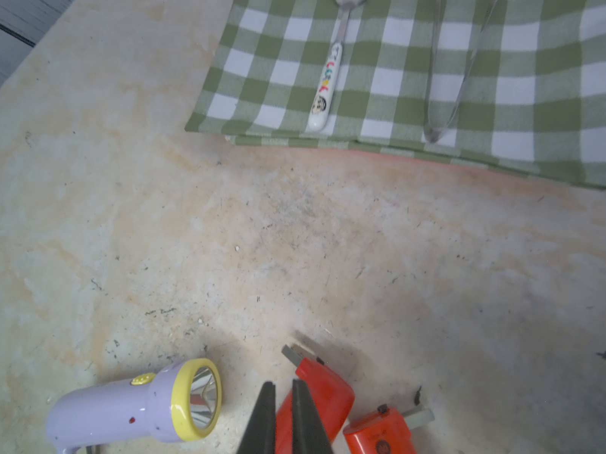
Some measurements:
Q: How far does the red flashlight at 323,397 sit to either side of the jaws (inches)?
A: That's 0.9in to the right.
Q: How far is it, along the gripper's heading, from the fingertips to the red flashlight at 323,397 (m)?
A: About 0.035m, forward only.
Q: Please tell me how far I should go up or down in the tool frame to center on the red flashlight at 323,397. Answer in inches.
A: You'd move 2.2in down.
